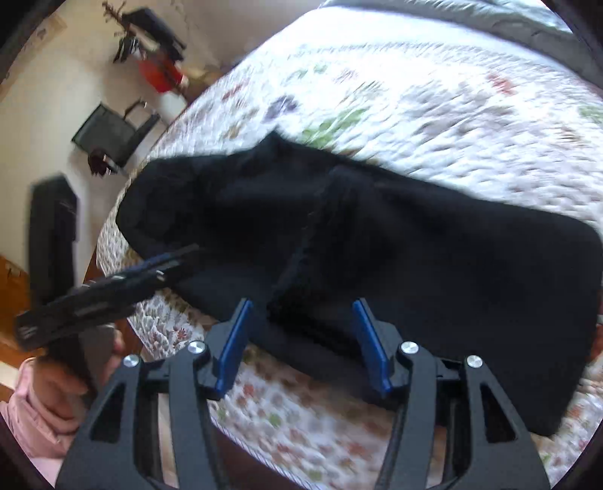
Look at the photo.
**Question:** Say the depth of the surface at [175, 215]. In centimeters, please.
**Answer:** approximately 27.6 cm

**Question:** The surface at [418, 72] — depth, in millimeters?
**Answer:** approximately 278 mm

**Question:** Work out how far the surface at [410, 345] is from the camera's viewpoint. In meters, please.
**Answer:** approximately 0.075 m

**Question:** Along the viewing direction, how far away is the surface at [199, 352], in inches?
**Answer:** approximately 2.8 in

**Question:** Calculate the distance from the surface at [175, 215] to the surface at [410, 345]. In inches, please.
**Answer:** approximately 11.9 in

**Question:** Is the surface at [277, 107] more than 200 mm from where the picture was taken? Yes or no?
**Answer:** yes

